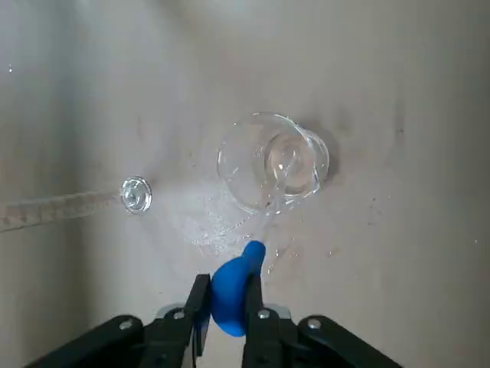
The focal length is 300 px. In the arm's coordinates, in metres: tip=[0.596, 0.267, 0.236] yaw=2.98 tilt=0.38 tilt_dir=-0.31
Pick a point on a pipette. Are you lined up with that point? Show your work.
Pipette: at (231, 294)
Going straight down, the gripper lands at: (229, 289)
Gap right in the picture ≈ 0.008 m
Gap up in the picture ≈ 0.003 m
Picture right, in the arm's axes = (cos(yaw), sin(yaw)) = (cos(2.98), sin(2.98)) = (-0.987, 0.161)
Picture up, in the arm's axes = (-sin(yaw), cos(yaw)) = (-0.161, -0.987)
Move = gap right × picture right + gap up × picture up = 0.008 × (-0.987, 0.161) + 0.003 × (-0.161, -0.987) = (-0.008, -0.002) m
New position = tip + move = (0.596, 0.267) + (-0.008, -0.002) = (0.588, 0.265) m
Distance to move = √((-0.008)² + (-0.002)²) = 0.008 m
Lined up (within 0.02 m)? 0.008 < 0.02, so yes
